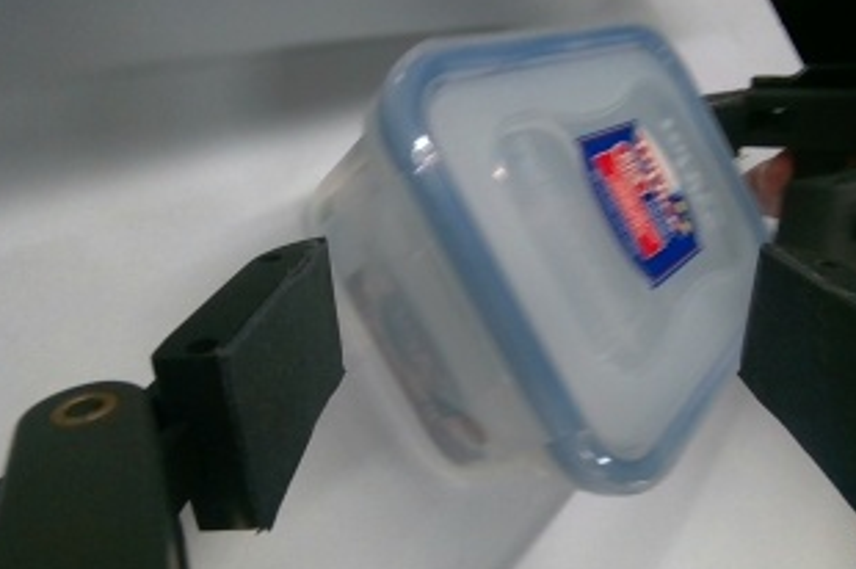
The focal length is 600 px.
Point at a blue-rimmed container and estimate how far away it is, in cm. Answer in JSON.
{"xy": [537, 216], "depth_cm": 11.3}
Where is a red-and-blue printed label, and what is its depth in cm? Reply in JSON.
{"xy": [630, 175], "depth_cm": 13.8}
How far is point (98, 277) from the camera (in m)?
0.11
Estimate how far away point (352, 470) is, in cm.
12.6
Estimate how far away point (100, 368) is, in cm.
10.2
